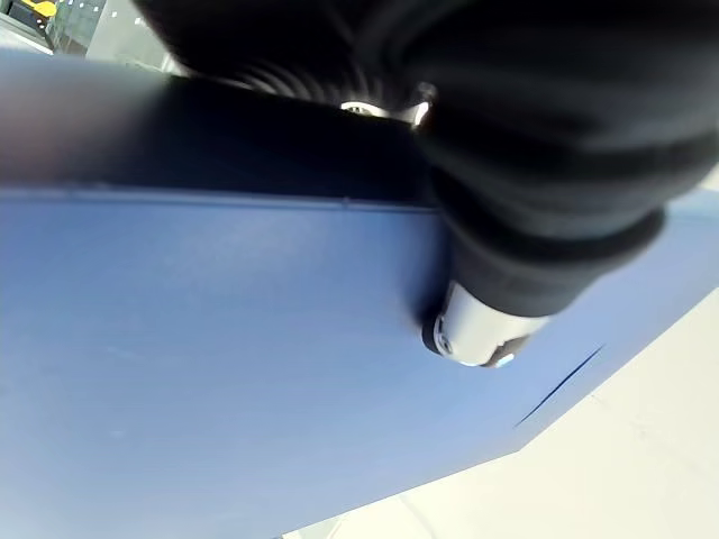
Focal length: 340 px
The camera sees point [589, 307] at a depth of 5.0 in.
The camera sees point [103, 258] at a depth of 2.2 in.
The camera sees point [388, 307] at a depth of 3.3 in.
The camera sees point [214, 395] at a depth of 3.3 in.
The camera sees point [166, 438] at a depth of 3.5 in.
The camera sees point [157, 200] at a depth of 2.0 in.
